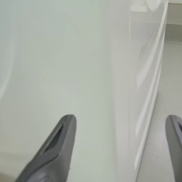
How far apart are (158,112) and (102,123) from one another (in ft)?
1.592

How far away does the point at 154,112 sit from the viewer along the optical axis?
66.5 cm

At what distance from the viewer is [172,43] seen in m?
0.987

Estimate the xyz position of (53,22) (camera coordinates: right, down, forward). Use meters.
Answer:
(-0.027, -0.049, 0.168)

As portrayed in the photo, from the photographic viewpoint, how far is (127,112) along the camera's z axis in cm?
26.3

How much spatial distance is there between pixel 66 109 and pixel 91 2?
0.361ft

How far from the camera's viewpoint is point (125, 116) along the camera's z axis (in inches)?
9.83

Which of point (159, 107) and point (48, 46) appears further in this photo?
point (159, 107)

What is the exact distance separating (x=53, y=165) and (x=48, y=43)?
12.2 cm

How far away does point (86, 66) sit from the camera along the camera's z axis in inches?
7.16

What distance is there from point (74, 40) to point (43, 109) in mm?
95

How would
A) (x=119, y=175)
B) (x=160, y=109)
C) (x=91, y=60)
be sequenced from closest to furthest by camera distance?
(x=91, y=60) < (x=119, y=175) < (x=160, y=109)

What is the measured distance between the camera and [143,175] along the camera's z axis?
1.671 feet

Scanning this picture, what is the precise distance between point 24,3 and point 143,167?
465 millimetres

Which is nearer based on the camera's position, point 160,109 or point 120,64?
point 120,64

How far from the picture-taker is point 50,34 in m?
0.176

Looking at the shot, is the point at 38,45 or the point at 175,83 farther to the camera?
the point at 175,83

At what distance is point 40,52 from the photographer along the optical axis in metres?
0.191

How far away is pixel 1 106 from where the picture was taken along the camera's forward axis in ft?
0.872

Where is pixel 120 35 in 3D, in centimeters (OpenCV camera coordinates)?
(2.4, -4.4, 18.2)

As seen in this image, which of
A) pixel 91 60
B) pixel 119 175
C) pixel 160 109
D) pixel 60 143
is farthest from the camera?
pixel 160 109

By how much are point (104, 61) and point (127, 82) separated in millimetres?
69

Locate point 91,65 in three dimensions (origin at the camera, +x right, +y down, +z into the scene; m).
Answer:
(0.000, -0.020, 0.180)
